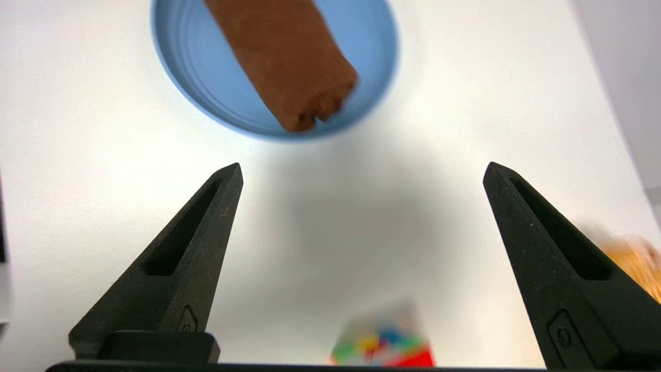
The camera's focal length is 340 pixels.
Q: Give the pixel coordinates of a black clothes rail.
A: I can't see the black clothes rail here.
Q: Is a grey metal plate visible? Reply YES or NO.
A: NO
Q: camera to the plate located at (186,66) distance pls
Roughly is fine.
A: Close to 269mm.
